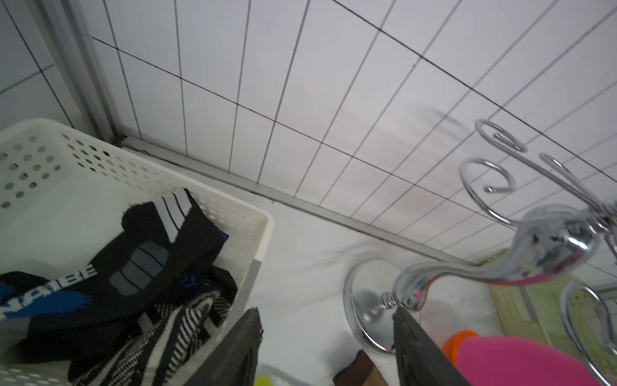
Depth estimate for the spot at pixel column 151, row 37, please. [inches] Roughly 10.6 inches
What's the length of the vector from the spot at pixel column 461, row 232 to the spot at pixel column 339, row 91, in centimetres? Roughly 41.3 centimetres
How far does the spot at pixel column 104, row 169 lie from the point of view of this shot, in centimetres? Roughly 29.7 centimetres
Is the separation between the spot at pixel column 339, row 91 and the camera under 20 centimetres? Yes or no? No
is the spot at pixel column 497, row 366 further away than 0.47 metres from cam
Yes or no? No
